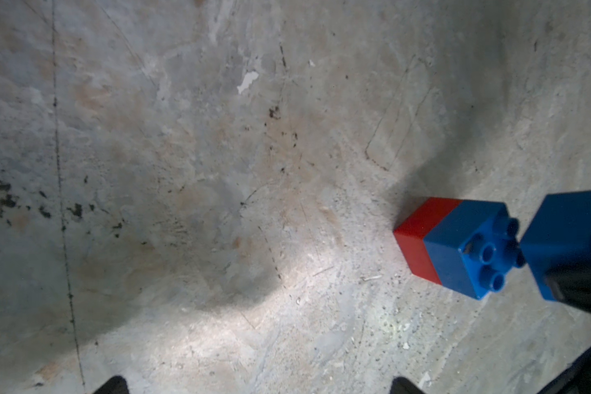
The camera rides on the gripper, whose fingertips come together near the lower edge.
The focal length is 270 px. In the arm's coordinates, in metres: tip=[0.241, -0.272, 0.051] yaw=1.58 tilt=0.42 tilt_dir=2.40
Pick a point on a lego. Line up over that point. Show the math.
Lego: at (583, 227)
Where the gripper would land: (233, 325)
Error right in the picture ≈ 0.124 m
Error up in the picture ≈ 0.049 m
Picture right, in the arm's axes = (cos(yaw), sin(yaw)) = (cos(1.58), sin(1.58)) = (-0.009, 1.000)
Picture up, in the arm's axes = (-sin(yaw), cos(yaw)) = (-1.000, -0.009)
Move = error right * picture right + error up * picture up = 0.124 * (-0.009, 1.000) + 0.049 * (-1.000, -0.009) = (-0.050, 0.124) m
Goal = tip + move = (0.241, -0.272) + (-0.050, 0.124) = (0.191, -0.148) m
Length of the move = sqrt((-0.050)^2 + 0.124^2) = 0.134 m
Lined up before moving (within 0.02 m)? 0.134 >= 0.02, so no
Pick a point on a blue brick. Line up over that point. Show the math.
Blue brick: at (471, 244)
Where the gripper would land: (233, 325)
Error right in the picture ≈ 0.100 m
Error up in the picture ≈ 0.039 m
Picture right, in the arm's axes = (cos(yaw), sin(yaw)) = (cos(1.58), sin(1.58)) = (-0.009, 1.000)
Picture up, in the arm's axes = (-sin(yaw), cos(yaw)) = (-1.000, -0.009)
Move = error right * picture right + error up * picture up = 0.100 * (-0.009, 1.000) + 0.039 * (-1.000, -0.009) = (-0.040, 0.100) m
Goal = tip + move = (0.241, -0.272) + (-0.040, 0.100) = (0.201, -0.172) m
Length of the move = sqrt((-0.040)^2 + 0.100^2) = 0.108 m
Lined up before moving (within 0.02 m)? 0.108 >= 0.02, so no
